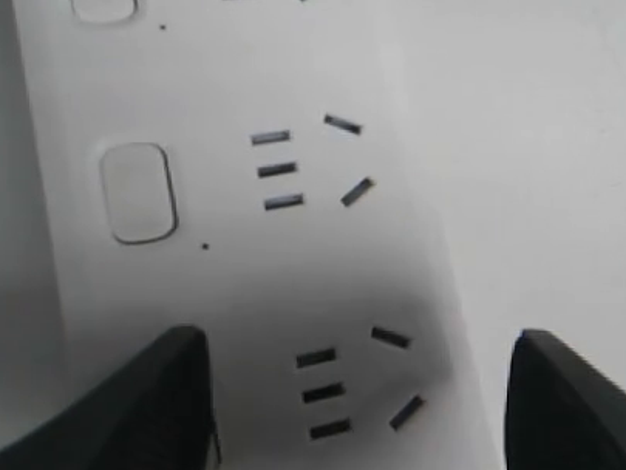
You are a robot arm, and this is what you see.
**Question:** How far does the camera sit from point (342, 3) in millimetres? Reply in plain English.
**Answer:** From the viewpoint of this photo, point (342, 3) is 153 millimetres away.

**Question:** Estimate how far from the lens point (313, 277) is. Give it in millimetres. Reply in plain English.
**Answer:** From the lens, point (313, 277) is about 144 millimetres away.

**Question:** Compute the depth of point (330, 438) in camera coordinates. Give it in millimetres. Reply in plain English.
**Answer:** From where the picture was taken, point (330, 438) is about 141 millimetres away.

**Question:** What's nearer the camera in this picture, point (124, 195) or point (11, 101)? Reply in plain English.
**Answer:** Between point (124, 195) and point (11, 101), the lens is nearest to point (124, 195).

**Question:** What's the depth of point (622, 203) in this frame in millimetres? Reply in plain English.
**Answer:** The camera sees point (622, 203) at a depth of 193 millimetres.

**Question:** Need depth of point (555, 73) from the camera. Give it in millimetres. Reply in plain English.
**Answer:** Point (555, 73) lies at roughly 196 millimetres from the camera.

